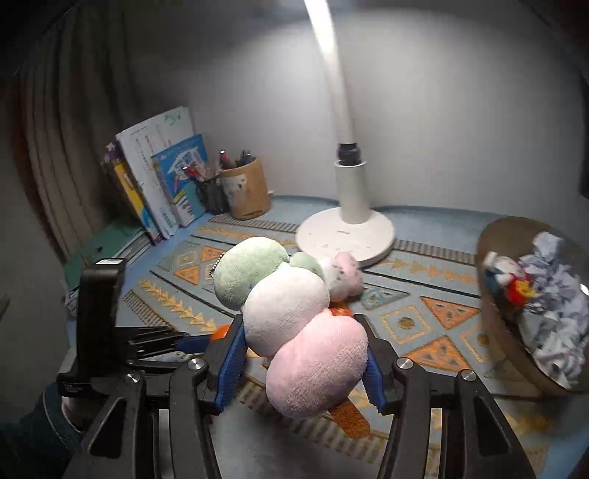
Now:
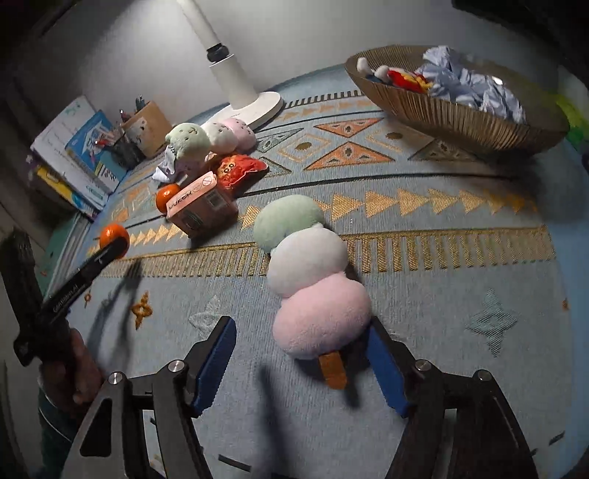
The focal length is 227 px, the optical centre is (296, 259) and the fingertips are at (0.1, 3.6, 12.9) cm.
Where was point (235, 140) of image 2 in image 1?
[346, 290]
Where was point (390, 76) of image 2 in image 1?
[507, 286]
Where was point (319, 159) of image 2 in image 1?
[417, 349]
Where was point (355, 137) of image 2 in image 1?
[453, 331]
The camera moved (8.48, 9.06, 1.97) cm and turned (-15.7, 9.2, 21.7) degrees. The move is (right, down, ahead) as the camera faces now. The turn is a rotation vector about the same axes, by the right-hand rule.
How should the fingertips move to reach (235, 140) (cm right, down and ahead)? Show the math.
Match in image 1: (346, 290)
Lens distortion: too large to triangulate
Estimated depth ≈ 23.1 cm
Right of the camera ≈ -7.2 cm
Down from the camera ≈ -13.9 cm
From the fingertips = (right, down, depth) − fingertips = (-7.2, -13.9, 23.1) − (0.1, 3.6, 12.9) = (-7.3, -17.5, 10.2) cm
Would the fingertips close on that exact spot? no
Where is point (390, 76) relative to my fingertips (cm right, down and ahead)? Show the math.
Match in image 1: (507, 286)
Lens distortion: too large to triangulate
Estimated depth ≈ 16.2 cm
Right of the camera ≈ 9.6 cm
Down from the camera ≈ -19.0 cm
From the fingertips = (right, down, depth) − fingertips = (9.6, -19.0, 16.2) − (0.1, 3.6, 12.9) = (9.5, -22.6, 3.3) cm
Would the fingertips close on that exact spot? no
